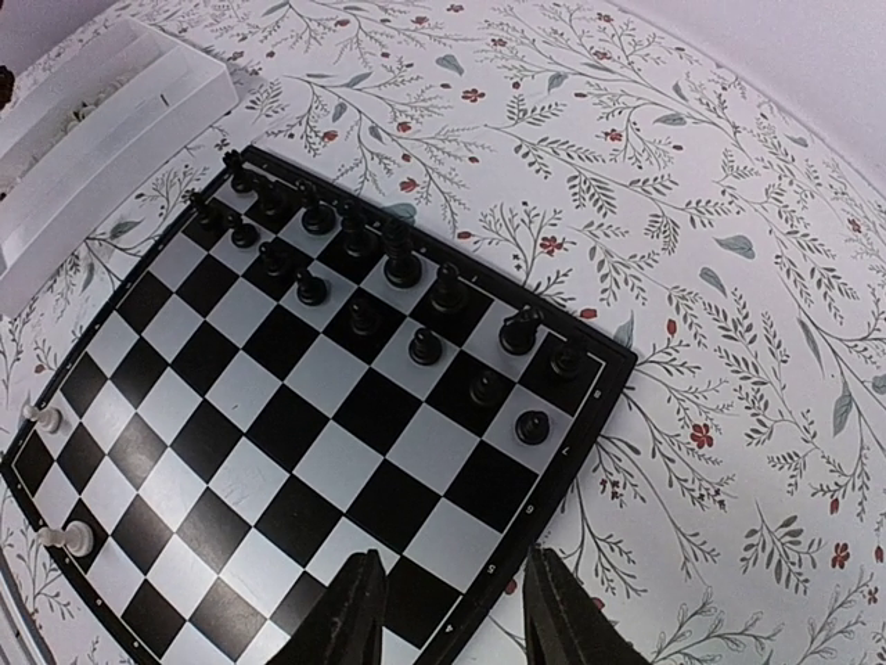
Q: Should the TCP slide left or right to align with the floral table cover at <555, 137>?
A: right
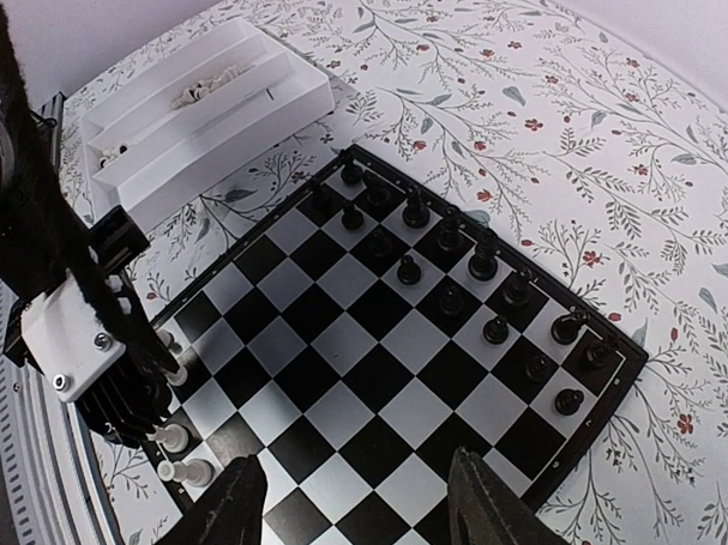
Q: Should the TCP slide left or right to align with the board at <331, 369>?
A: left
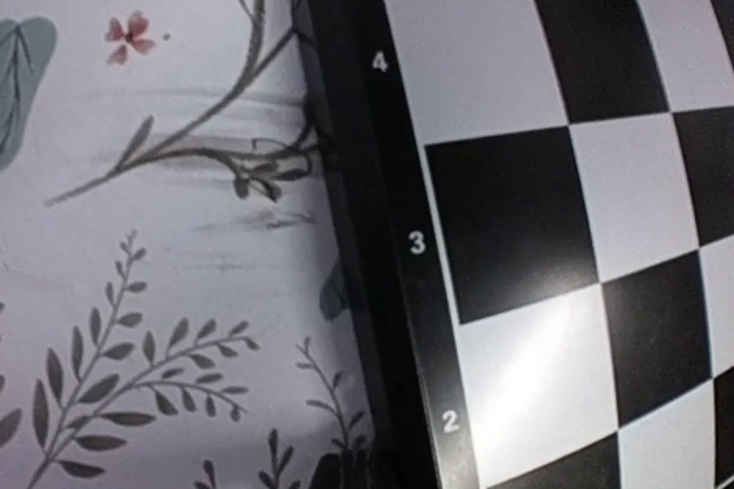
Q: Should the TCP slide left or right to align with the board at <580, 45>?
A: right
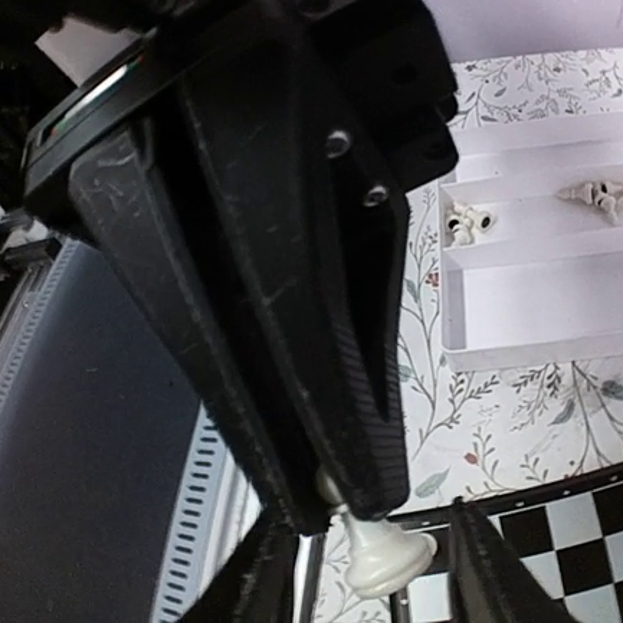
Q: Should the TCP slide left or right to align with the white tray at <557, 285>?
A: right
